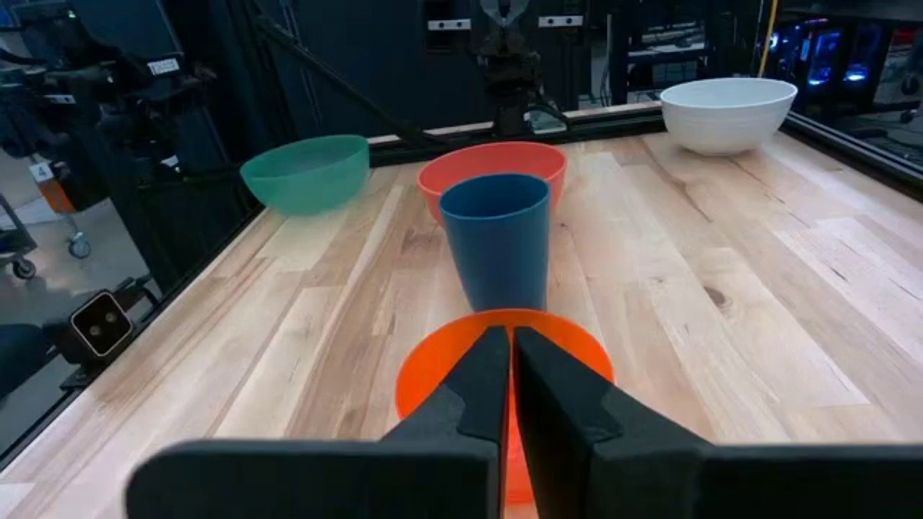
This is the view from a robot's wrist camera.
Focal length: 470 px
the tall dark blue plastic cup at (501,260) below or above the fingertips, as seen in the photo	above
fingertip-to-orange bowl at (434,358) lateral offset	left: 1.1 inches
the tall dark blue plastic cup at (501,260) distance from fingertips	8.1 inches
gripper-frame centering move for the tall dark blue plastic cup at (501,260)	right: 0.6 inches, down: 2.0 inches
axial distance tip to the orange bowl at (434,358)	6.1 inches
